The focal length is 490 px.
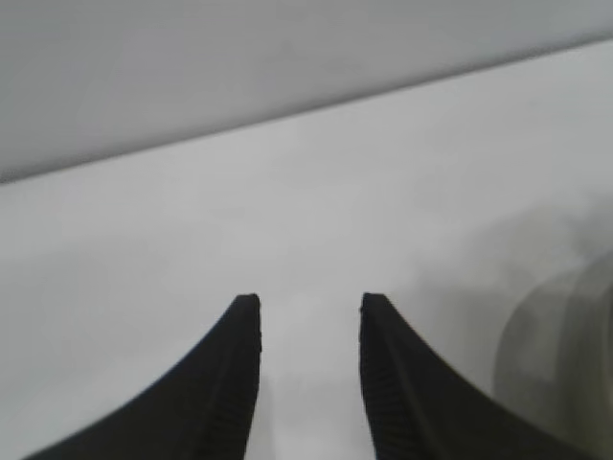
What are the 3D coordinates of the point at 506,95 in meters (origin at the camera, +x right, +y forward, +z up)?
(0.156, 0.402, 0.098)

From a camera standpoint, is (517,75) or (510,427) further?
(517,75)

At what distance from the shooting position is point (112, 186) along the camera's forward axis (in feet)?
1.14

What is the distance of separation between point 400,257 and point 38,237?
235 millimetres

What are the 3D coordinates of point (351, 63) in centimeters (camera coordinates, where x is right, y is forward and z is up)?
(3.1, 38.8, 12.0)

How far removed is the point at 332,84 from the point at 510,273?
0.20 meters

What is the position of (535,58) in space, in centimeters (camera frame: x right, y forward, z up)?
(18.9, 42.3, 13.4)

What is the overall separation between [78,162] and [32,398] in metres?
0.17

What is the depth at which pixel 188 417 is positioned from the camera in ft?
0.23

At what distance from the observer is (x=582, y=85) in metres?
0.41

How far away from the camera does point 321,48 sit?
361 mm

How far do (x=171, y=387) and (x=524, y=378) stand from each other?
27.3 cm

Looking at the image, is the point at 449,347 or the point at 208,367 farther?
the point at 449,347

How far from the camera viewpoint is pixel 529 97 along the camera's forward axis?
40.2cm

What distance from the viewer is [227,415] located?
79 mm

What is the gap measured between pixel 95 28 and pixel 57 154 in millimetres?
118

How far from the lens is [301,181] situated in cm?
35.6

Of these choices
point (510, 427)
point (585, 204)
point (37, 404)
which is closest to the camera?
point (510, 427)

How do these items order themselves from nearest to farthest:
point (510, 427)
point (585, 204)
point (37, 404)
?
point (510, 427), point (37, 404), point (585, 204)

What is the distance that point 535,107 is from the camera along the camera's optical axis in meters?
0.40

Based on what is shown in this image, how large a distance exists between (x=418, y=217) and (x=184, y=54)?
0.623ft

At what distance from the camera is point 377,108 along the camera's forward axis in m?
0.39
